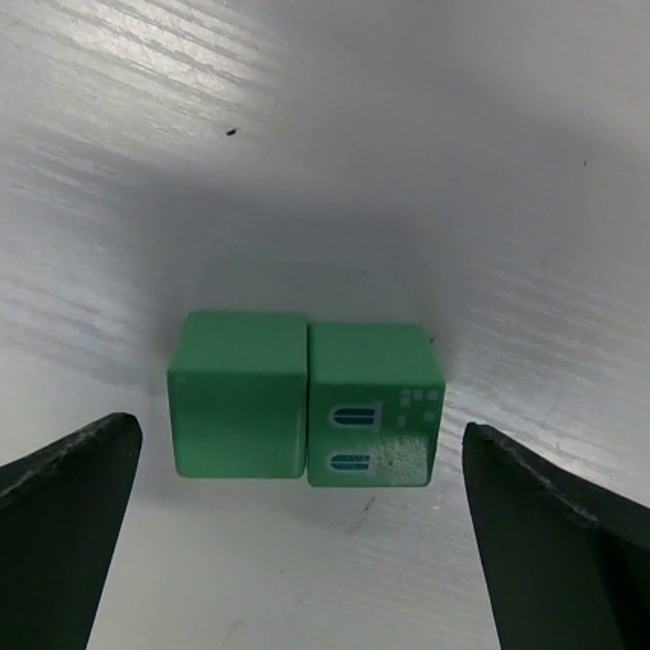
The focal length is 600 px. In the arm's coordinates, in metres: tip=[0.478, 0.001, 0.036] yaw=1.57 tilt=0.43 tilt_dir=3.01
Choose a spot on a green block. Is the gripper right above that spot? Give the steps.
Green block: pixel (238, 370)
Going straight down, the gripper lands at: (296, 431)
Gap right in the picture: about -0.012 m
Gap up in the picture: about 0.025 m
Picture right, in the arm's axes = (cos(yaw), sin(yaw)) = (cos(1.57), sin(1.57)) = (0.001, 1.000)
Picture up, in the arm's axes = (-sin(yaw), cos(yaw)) = (-1.000, 0.001)
Move = gap right * picture right + gap up * picture up = -0.012 * (0.001, 1.000) + 0.025 * (-1.000, 0.001) = (-0.025, -0.012) m
New position = tip + move = (0.478, 0.001) + (-0.025, -0.012) = (0.453, -0.011) m
Distance to move = sqrt((-0.025)^2 + (-0.012)^2) = 0.028 m
Lined up (within 0.02 m)? 0.028 >= 0.02, so no
